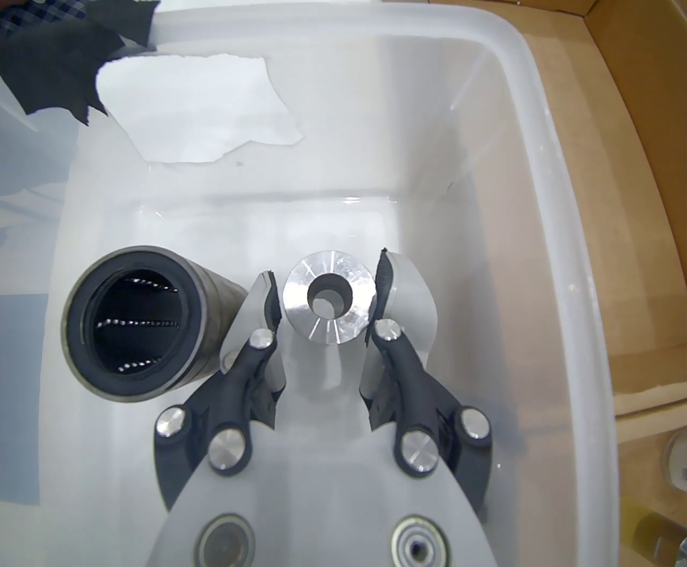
> Let me know the depth of the spot at pixel (339, 208).
A) 166 mm B) 113 mm
A
> Need depth of the spot at pixel (124, 274) from the camera.
A) 47 mm B) 25 mm C) 14 mm D) 87 mm
D
> Say the depth of the spot at pixel (549, 42).
A) 197 mm B) 391 mm
A
> Where along the depth axis is the spot at pixel (337, 366), counting from the camera?
A) 370 mm B) 149 mm C) 235 mm
B
> Range to the spot at pixel (96, 333)?
A) 163 mm B) 84 mm
B
> Estimate the distance from the camera to the spot at pixel (138, 146).
A) 173 mm B) 118 mm
B
> The spot at pixel (339, 208) and the spot at pixel (124, 274): distance?
A) 66 mm B) 118 mm
B
> camera to the spot at pixel (332, 391) distance pls
A) 470 mm B) 146 mm C) 82 mm D) 262 mm
B
